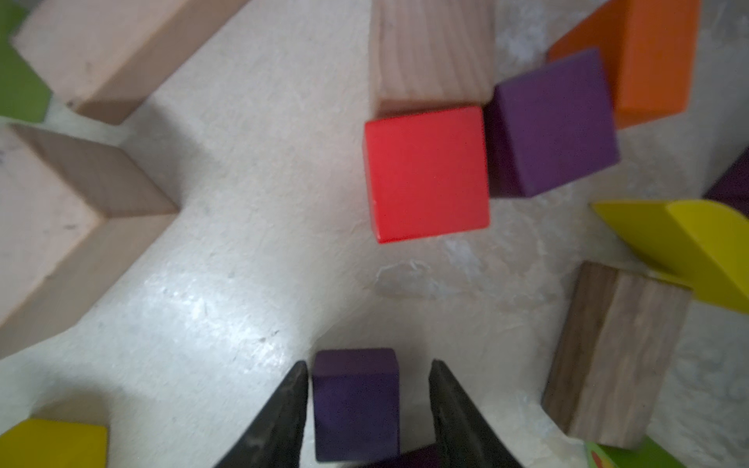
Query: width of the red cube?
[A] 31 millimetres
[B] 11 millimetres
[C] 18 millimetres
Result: A
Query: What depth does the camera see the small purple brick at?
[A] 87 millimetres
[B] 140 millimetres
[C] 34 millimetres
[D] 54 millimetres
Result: A
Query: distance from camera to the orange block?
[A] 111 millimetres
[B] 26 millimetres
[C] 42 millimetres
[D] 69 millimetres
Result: D
